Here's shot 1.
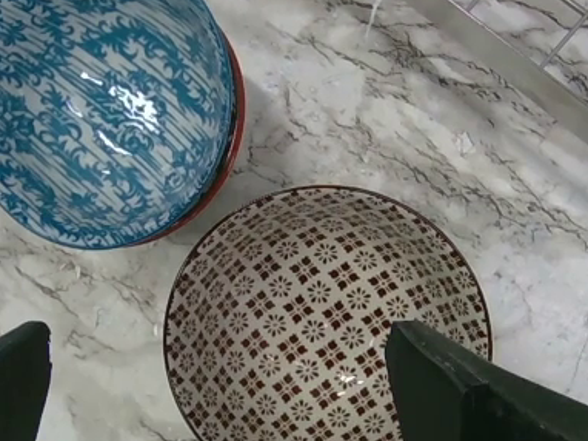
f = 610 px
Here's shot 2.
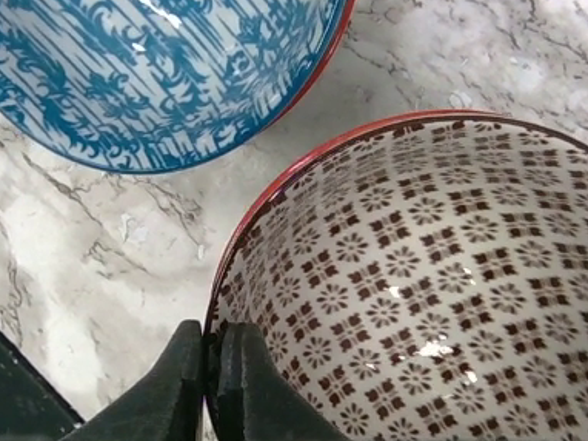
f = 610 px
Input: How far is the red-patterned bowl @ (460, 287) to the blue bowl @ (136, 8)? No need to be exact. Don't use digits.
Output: Thirteen centimetres.
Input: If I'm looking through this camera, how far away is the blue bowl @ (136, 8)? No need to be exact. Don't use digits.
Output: Nineteen centimetres.
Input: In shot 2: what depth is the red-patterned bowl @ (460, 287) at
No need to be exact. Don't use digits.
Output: Nineteen centimetres.
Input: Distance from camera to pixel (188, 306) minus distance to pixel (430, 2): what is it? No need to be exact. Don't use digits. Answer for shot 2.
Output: Four centimetres.
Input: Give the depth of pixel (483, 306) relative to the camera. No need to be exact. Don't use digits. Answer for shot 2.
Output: Nineteen centimetres.
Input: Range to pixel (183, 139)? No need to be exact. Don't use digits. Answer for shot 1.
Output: Twenty-seven centimetres.
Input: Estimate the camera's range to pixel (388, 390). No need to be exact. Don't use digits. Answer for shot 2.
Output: Nineteen centimetres.
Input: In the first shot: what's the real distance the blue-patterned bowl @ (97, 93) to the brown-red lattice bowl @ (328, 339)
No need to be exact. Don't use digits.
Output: Sixteen centimetres.
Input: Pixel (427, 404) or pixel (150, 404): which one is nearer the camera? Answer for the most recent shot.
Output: Pixel (150, 404).
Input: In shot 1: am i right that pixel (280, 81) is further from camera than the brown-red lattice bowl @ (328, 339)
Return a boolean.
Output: True
